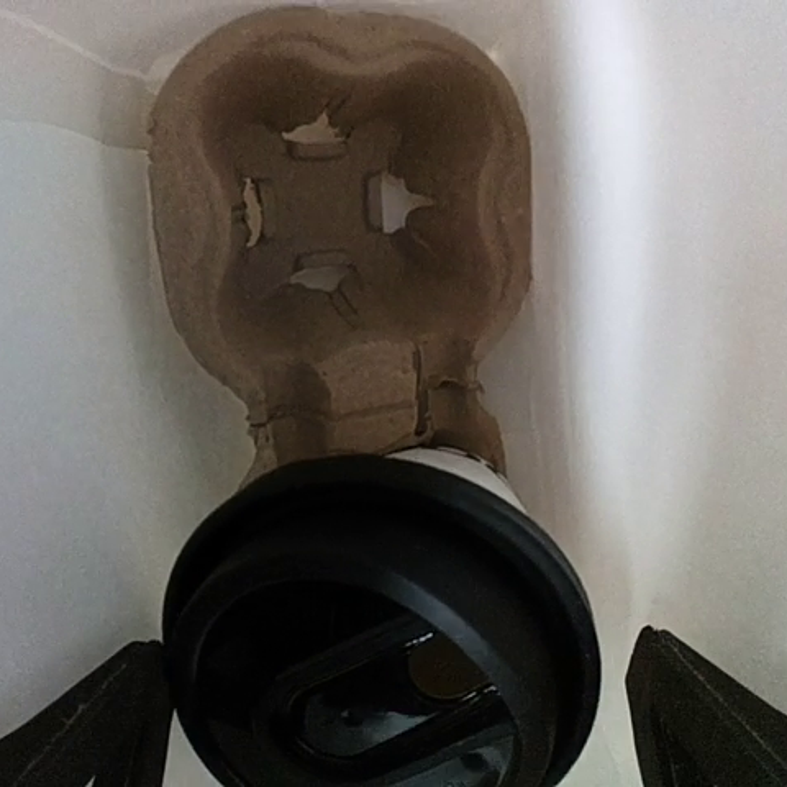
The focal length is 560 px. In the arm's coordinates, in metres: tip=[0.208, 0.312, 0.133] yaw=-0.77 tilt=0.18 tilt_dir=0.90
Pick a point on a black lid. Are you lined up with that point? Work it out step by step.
Black lid: pixel (317, 671)
Where the gripper would land: (398, 675)
Offset right in the image: about -0.013 m
Offset up in the image: about 0.010 m
Image right, in the arm's axes = (cos(yaw), sin(yaw)) = (cos(-0.77), sin(-0.77)) = (0.718, -0.696)
Image up, in the arm's axes = (-sin(yaw), cos(yaw)) = (0.696, 0.718)
Move = offset right * image right + offset up * image up = -0.013 * (0.718, -0.696) + 0.010 * (0.696, 0.718) = (-0.002, 0.016) m
New position = tip + move = (0.208, 0.312) + (-0.002, 0.016) = (0.206, 0.328) m
Distance to move = sqrt((-0.002)^2 + 0.016^2) = 0.016 m
Lined up (within 0.02 m)? 0.016 < 0.02, so yes
